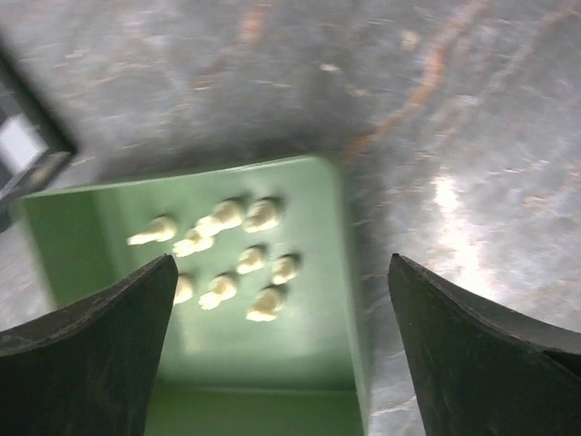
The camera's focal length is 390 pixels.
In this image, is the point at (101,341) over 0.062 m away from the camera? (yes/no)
yes
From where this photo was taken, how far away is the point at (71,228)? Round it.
27 cm from the camera.
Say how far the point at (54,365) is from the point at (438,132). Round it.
Roughly 22 cm.
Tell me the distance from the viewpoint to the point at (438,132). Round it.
It's about 23 cm away.
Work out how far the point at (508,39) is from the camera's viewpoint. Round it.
About 21 cm.
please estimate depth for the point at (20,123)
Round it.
Around 28 cm.
